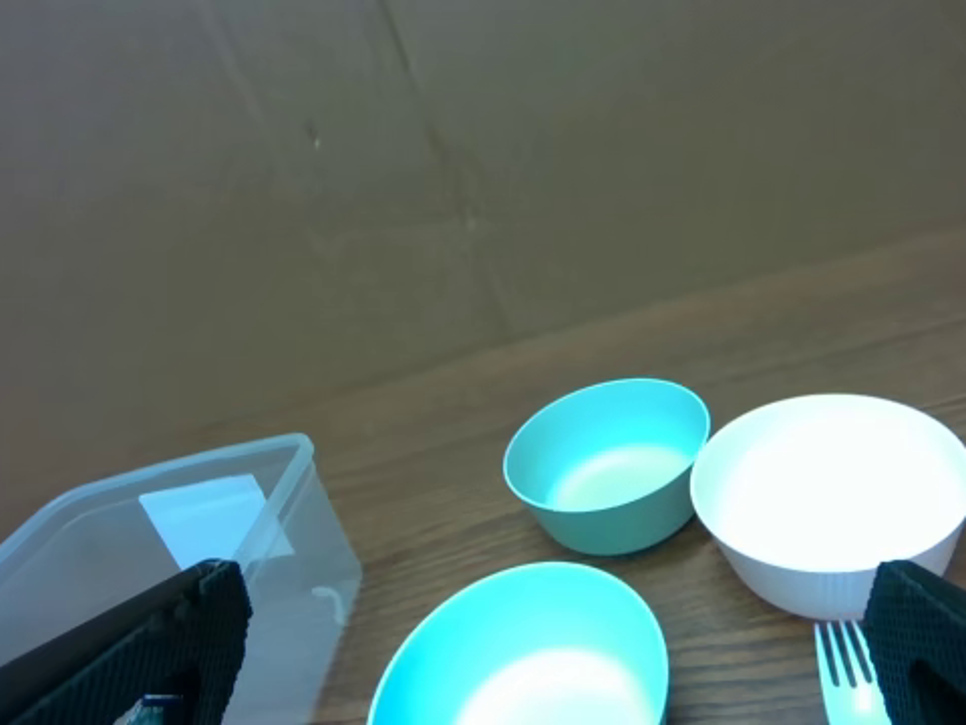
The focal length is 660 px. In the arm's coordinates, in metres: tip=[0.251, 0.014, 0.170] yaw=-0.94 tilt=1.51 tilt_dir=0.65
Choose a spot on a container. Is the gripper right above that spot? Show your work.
Container: at (234, 502)
Spot straight below the gripper: below the image
Gap right in the image ≈ -0.236 m
Gap up in the image ≈ 0.236 m
Image right, in the arm's axes = (cos(yaw), sin(yaw)) = (cos(-0.94), sin(-0.94)) = (0.590, -0.808)
Image up, in the arm's axes = (-sin(yaw), cos(yaw)) = (0.808, 0.590)
Move = gap right × image right + gap up × image up = -0.236 × (0.590, -0.808) + 0.236 × (0.808, 0.590) = (0.051, 0.330) m
New position = tip + move = (0.251, 0.014) + (0.051, 0.330) = (0.302, 0.344) m
Distance to move = √(0.051² + 0.330²) = 0.334 m
Lined up (within 0.02 m)? 0.334 ≥ 0.02, so no
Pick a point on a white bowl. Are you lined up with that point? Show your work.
White bowl: at (832, 476)
Spot straight below the gripper: below the image
Gap right in the image ≈ 0.097 m
Gap up in the image ≈ 0.199 m
Image right, in the arm's axes = (cos(yaw), sin(yaw)) = (cos(-0.94), sin(-0.94)) = (0.590, -0.808)
Image up, in the arm's axes = (-sin(yaw), cos(yaw)) = (0.808, 0.590)
Move = gap right × image right + gap up × image up = 0.097 × (0.590, -0.808) + 0.199 × (0.808, 0.590) = (0.218, 0.039) m
New position = tip + move = (0.251, 0.014) + (0.218, 0.039) = (0.469, 0.053) m
Distance to move = √(0.218² + 0.039²) = 0.221 m
Lined up (within 0.02 m)? 0.221 ≥ 0.02, so no
